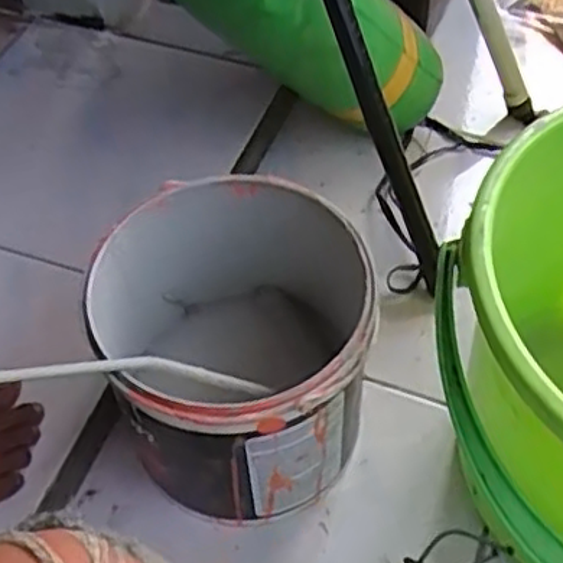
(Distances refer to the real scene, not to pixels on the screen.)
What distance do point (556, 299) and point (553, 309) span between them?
0.034 feet

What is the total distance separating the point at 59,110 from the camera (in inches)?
36.59

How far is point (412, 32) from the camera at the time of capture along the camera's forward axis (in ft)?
2.614

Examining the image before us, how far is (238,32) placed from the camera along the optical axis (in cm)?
70.6

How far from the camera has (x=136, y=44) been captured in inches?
36.25

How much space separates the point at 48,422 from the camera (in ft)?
2.123

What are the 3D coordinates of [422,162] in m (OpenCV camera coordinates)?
(0.145, -0.123, 0.844)

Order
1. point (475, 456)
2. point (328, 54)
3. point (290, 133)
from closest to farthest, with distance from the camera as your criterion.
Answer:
point (475, 456) → point (328, 54) → point (290, 133)

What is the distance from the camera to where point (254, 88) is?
0.882 meters

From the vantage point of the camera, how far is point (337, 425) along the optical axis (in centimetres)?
55.0

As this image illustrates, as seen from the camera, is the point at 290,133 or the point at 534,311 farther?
the point at 290,133

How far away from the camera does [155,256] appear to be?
0.613 meters

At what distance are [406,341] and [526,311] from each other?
0.351 feet

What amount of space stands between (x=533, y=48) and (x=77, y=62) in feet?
1.757

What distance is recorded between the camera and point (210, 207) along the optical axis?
586 mm

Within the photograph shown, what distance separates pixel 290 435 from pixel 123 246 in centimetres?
18.6

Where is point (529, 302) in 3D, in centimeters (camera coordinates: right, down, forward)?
(19.1, 1.6, 63.3)

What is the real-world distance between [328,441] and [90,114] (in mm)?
522

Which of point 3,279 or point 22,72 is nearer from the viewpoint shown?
point 3,279

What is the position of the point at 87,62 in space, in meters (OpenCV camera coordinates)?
(-0.216, -0.243, 0.926)

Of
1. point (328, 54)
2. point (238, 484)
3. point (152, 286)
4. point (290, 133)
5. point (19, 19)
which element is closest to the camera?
point (238, 484)

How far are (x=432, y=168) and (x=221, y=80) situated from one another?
0.241 metres

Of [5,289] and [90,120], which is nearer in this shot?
[5,289]
